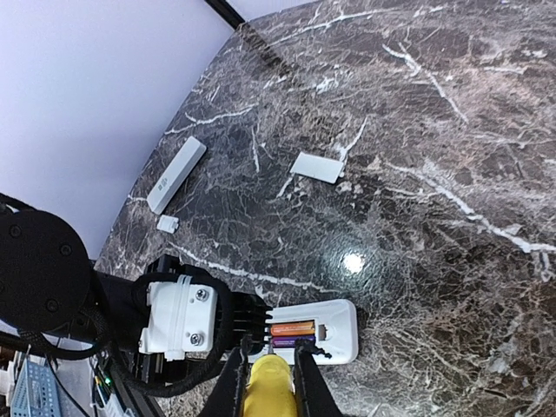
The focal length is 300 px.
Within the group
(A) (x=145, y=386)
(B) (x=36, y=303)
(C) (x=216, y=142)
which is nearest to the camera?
(B) (x=36, y=303)

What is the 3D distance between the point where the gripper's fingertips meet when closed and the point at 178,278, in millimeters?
97

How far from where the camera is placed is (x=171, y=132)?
59.7 centimetres

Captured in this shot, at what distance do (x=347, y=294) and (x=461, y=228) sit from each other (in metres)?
0.10

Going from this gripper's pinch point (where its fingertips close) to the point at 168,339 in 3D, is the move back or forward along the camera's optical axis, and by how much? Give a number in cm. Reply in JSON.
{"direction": "forward", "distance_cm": 6.2}

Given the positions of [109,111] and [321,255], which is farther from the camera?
[109,111]

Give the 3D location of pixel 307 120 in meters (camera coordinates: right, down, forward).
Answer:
(0.045, -0.107, 0.346)

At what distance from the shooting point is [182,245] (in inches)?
15.57

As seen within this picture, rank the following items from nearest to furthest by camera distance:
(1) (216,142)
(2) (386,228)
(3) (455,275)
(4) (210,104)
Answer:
(3) (455,275) → (2) (386,228) → (1) (216,142) → (4) (210,104)

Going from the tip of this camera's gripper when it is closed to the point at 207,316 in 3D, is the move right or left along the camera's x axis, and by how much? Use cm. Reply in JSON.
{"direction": "left", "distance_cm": 3.4}

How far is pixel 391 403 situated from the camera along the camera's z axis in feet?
0.55

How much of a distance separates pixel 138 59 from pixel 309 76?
1.417 ft

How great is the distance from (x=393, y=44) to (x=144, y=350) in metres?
0.40

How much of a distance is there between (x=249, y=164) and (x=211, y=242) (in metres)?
0.11

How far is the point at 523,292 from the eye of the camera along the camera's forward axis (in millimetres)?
145

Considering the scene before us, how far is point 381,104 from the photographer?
28.6 cm

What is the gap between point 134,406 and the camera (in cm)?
32.3

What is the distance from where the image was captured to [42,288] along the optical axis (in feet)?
0.33

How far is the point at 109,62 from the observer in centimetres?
53.5

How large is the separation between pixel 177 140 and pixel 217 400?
0.55m

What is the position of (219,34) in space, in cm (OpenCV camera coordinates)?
(-13.3, -46.1, 68.6)

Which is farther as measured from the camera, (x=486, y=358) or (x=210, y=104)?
(x=210, y=104)

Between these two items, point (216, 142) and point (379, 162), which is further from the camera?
point (216, 142)

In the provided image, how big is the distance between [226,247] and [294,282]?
10.7 cm

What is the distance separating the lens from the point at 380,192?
0.25m

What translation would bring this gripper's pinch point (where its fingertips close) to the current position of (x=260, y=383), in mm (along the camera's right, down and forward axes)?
(-3, -6, -24)

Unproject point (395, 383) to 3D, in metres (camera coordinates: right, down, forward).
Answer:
(0.090, 0.124, 0.175)
